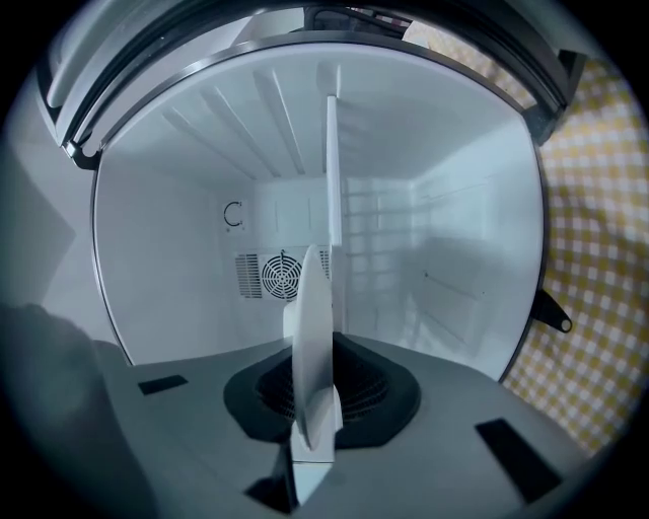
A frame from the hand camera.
Operator: Could you work out the distance between point (x=249, y=296) and point (x=393, y=227), in mm? Format: JSON
Robot: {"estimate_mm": 302}
Operator: Could you work out the distance between point (x=278, y=273) and point (x=379, y=206), in mm? Format: JSON
Robot: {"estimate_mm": 214}
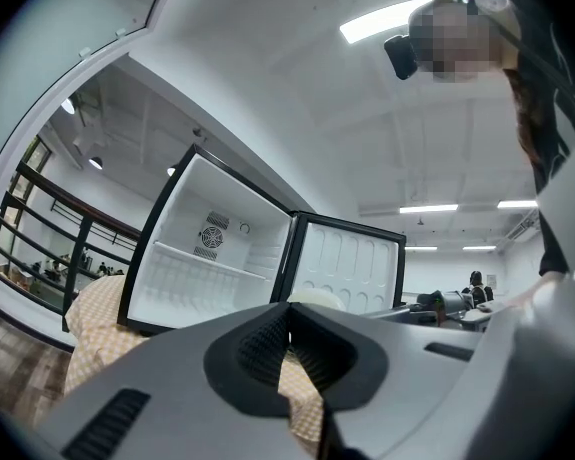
Operator: Could you work out the distance between point (x=216, y=104) and point (x=398, y=282), in mm? Format: JSON
Robot: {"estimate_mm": 1938}
Operator: Could you work out the distance between point (x=355, y=172) and point (x=359, y=214), in mm? Format: JSON
Robot: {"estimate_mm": 1562}
